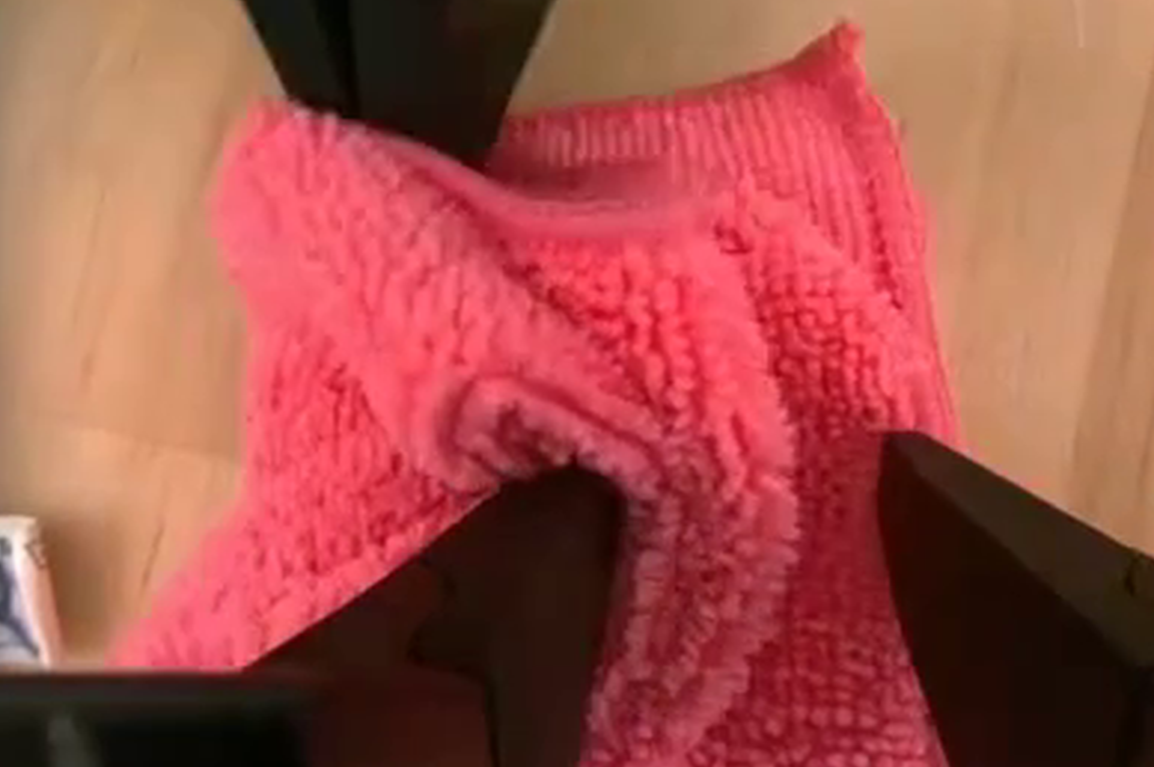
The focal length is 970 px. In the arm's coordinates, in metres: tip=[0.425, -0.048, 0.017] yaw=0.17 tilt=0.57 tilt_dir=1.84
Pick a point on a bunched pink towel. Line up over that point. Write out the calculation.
Bunched pink towel: pixel (620, 399)
Going straight down, the gripper lands at: (767, 465)
Gap right in the picture ≈ -0.016 m
Gap up in the picture ≈ 0.006 m
Picture right, in the arm's axes = (cos(yaw), sin(yaw)) = (cos(0.17), sin(0.17)) = (0.986, 0.169)
Picture up, in the arm's axes = (-sin(yaw), cos(yaw)) = (-0.169, 0.986)
Move = gap right * picture right + gap up * picture up = -0.016 * (0.986, 0.169) + 0.006 * (-0.169, 0.986) = (-0.017, 0.003) m
Target = tip + move = (0.425, -0.048) + (-0.017, 0.003) = (0.408, -0.045) m
Distance to move = sqrt((-0.017)^2 + 0.003^2) = 0.017 m
Already lined up (within 0.02 m)? 0.017 < 0.02, so yes
